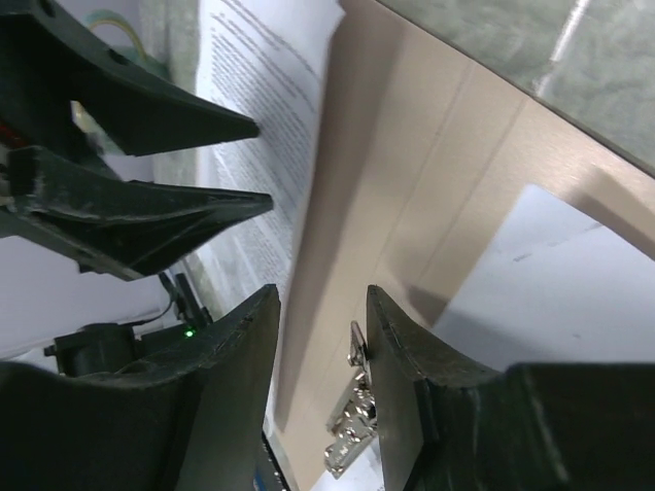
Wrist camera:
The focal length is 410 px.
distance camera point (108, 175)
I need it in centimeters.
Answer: 19.8
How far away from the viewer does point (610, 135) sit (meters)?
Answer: 0.086
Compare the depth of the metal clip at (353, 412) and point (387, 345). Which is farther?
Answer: metal clip at (353, 412)
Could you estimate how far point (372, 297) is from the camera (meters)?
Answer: 0.129
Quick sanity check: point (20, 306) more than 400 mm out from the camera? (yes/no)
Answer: Yes
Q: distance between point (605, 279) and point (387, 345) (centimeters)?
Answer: 5.2
